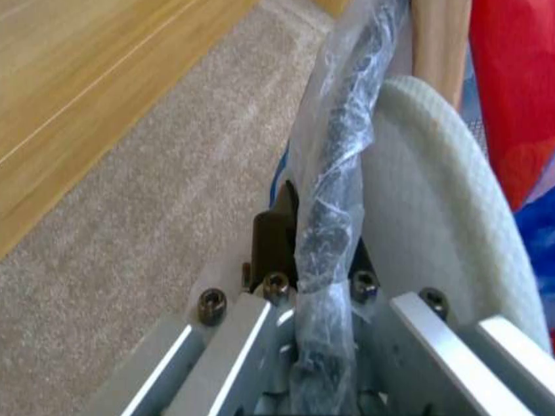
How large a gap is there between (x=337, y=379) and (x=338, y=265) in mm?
26

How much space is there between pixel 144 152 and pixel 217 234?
0.134m

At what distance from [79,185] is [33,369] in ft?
0.536

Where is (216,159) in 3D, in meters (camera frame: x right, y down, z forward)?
(-0.088, -0.052, 0.453)

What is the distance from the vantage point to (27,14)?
1.151ft

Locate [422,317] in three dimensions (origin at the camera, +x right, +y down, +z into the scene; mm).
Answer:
(38, 21, 83)

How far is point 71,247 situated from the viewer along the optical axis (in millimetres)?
350

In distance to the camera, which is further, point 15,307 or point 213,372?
point 15,307

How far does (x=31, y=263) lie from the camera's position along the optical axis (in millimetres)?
332

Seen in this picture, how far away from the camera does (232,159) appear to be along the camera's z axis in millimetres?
461

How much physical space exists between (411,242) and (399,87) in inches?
1.74

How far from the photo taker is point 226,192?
435 mm

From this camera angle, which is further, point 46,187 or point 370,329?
point 46,187

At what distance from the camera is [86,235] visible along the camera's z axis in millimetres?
360

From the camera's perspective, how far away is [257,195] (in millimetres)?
447

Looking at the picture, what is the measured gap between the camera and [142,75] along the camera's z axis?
411mm

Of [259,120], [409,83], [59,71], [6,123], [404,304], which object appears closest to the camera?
[404,304]

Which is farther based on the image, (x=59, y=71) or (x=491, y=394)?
(x=59, y=71)

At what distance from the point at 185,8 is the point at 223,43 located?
0.424 ft

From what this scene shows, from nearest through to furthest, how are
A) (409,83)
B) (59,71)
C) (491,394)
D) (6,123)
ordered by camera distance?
(491,394)
(409,83)
(6,123)
(59,71)

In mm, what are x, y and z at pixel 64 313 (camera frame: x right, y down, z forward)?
(-222, 83, 322)

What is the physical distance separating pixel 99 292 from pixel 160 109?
21.7 centimetres

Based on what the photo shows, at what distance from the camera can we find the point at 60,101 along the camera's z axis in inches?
12.52
